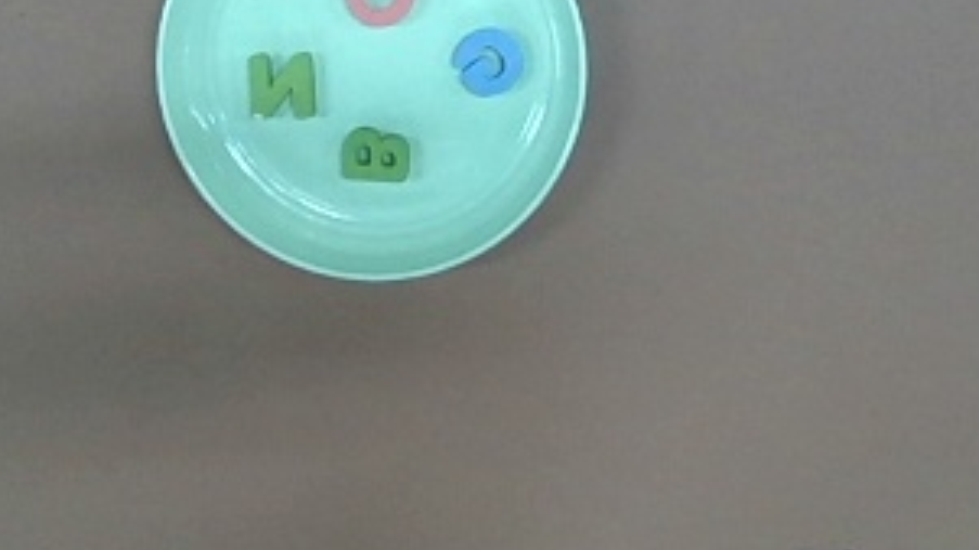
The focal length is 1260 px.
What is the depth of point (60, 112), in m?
0.611
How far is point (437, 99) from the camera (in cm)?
60.0
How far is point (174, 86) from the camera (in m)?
0.583
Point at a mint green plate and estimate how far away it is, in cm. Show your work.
Position in the image: (375, 43)
Opposite edges: (157, 66), (587, 66)
Size in pixels = 587 - 157 = 430 px
Real size: about 19.8 cm
Distance from the camera = focal length * real size / size in pixels = 1260 * 19.8 / 430 = 58.0 cm
